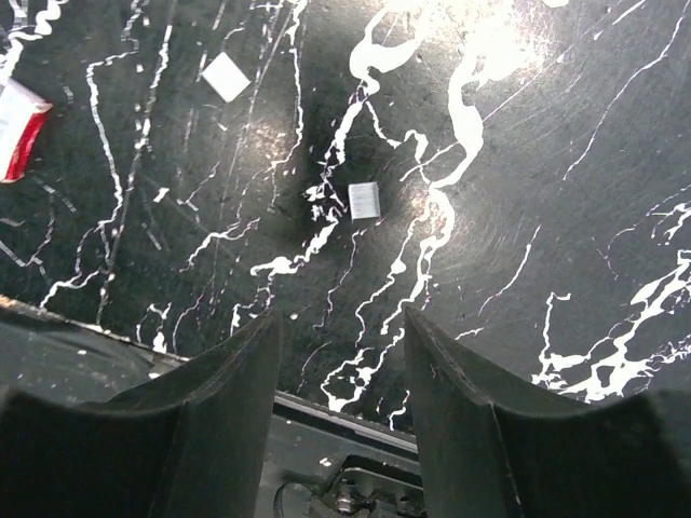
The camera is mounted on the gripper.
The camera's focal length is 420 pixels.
Q1. From the camera, how far is the point at <442, 501>?
A) 9.4 cm B) 13.7 cm
A1. A

Q2. At what distance from the camera does the point at <529, 313> appear?
A) 43.1 cm B) 21.8 cm
A2. B

Q3. So how far away from us is the point at <110, 264> in this picture?
A) 20.7 cm B) 9.9 cm C) 43.4 cm D) 90.8 cm
A3. A

